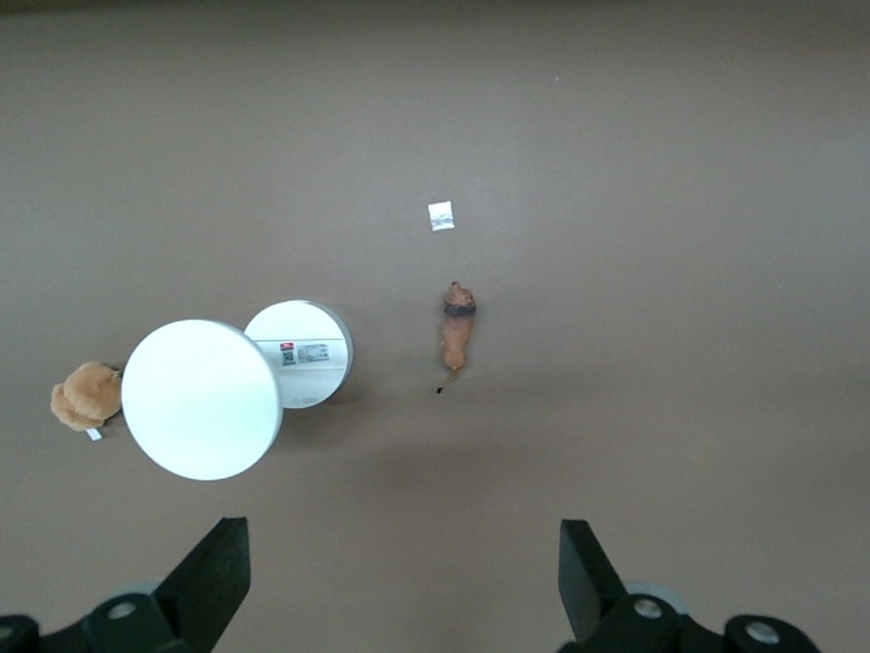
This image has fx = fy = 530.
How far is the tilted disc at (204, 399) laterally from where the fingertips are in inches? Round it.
6 inches left

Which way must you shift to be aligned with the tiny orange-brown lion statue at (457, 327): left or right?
Right

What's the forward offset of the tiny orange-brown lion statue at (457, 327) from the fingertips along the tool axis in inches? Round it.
About 15 inches

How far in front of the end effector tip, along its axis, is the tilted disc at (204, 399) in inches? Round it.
About 8 inches

